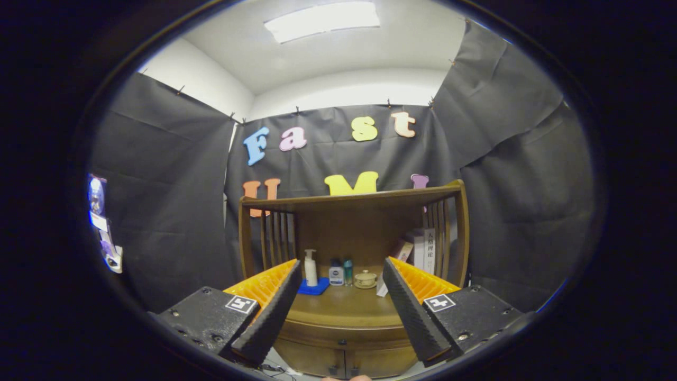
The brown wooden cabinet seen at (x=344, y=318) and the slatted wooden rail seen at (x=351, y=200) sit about 398 millimetres from each other.
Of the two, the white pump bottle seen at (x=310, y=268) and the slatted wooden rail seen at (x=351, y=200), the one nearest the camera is the slatted wooden rail.
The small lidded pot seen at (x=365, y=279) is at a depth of 570 millimetres.
